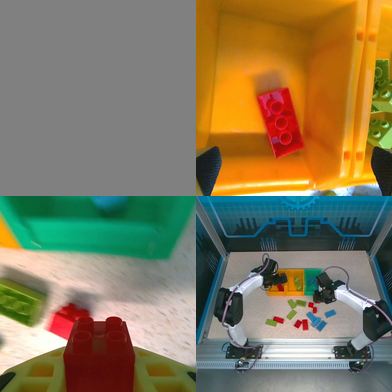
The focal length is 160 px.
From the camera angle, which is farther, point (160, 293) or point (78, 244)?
point (160, 293)

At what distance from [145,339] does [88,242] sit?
0.356 feet

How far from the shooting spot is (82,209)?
149 millimetres

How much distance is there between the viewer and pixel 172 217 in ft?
0.295

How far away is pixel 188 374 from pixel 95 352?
1.46 inches

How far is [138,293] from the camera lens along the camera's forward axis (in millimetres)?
155

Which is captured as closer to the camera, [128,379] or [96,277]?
[128,379]

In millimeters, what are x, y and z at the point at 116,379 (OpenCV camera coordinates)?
(8, 39, 72)

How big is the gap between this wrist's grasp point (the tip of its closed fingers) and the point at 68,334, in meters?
0.057

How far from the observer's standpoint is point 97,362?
6.9 centimetres

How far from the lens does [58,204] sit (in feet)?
0.498

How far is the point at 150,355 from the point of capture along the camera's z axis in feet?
0.251

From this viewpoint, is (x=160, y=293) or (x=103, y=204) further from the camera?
(x=160, y=293)

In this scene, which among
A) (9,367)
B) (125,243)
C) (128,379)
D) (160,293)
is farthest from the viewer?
(9,367)

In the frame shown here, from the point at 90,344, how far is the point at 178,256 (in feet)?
0.387

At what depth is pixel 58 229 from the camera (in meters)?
0.116

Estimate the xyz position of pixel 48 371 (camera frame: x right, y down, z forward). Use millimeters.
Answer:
(-22, 34, 69)

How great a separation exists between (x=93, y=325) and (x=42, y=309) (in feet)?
0.300

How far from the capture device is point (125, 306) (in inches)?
6.30

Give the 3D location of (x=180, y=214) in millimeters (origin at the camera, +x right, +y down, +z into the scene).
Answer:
(46, -44, 88)

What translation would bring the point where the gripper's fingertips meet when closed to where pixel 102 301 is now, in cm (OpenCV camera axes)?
(0.3, -2.7, 7.1)

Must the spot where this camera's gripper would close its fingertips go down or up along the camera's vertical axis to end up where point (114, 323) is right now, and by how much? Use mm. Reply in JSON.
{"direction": "up", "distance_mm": 18}

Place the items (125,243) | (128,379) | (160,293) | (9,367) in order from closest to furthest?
(128,379), (125,243), (160,293), (9,367)

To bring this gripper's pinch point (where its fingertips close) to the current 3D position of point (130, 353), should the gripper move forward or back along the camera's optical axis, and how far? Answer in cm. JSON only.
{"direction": "back", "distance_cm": 2.4}

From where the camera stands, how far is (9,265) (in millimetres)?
179

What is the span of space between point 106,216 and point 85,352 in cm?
12.4
